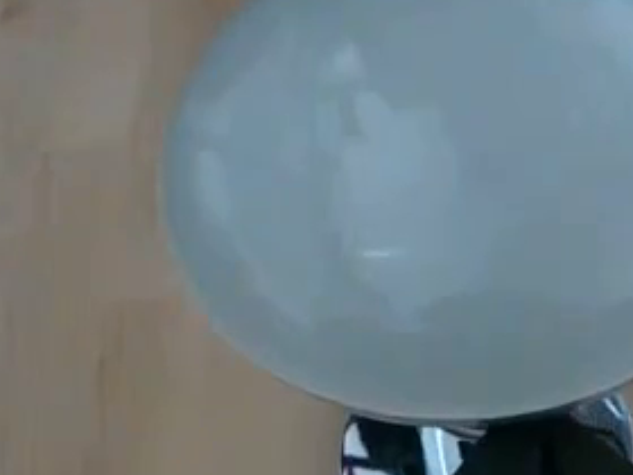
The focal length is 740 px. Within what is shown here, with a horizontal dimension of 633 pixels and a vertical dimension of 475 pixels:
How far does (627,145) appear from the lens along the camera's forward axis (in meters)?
0.094

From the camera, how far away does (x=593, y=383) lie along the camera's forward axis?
84 mm

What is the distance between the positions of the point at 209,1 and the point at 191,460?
0.827ft

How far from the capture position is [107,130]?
1.255 feet

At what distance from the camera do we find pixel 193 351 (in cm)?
30.1

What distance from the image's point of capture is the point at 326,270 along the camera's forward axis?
0.096m

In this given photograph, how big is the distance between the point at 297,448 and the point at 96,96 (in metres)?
0.219

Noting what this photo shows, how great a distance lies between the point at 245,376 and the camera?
289 mm

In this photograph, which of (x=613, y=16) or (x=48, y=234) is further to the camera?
(x=48, y=234)

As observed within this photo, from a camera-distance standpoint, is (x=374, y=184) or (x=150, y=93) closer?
(x=374, y=184)

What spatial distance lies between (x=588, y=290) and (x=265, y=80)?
5.6 centimetres

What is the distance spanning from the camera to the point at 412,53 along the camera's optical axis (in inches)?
4.26

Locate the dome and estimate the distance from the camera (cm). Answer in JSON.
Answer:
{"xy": [471, 157], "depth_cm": 9.8}

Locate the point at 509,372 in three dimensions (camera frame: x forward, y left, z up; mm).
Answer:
(86, -23, -16)

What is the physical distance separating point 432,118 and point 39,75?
355mm

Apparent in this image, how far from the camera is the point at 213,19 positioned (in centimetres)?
41.2

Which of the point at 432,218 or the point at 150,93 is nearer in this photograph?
the point at 432,218

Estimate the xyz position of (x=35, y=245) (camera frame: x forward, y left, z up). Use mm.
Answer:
(352, 120, -5)
